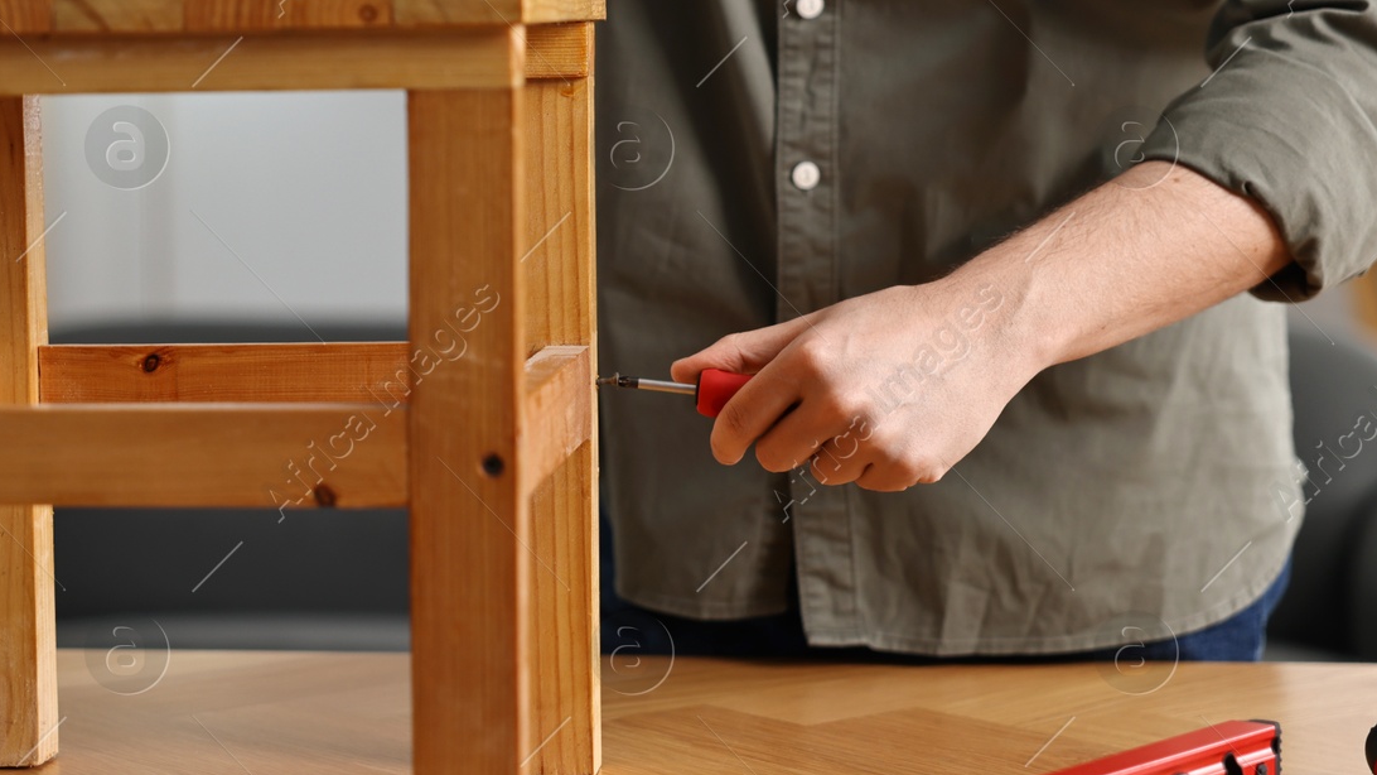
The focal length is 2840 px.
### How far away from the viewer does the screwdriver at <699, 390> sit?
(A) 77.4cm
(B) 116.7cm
B

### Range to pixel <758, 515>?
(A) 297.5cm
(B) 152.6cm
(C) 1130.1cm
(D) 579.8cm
B

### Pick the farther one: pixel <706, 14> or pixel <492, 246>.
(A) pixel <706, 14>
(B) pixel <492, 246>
A

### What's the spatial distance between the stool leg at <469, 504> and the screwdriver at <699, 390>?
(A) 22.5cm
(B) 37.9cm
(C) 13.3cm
A

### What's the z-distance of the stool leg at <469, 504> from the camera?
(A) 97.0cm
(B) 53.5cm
A

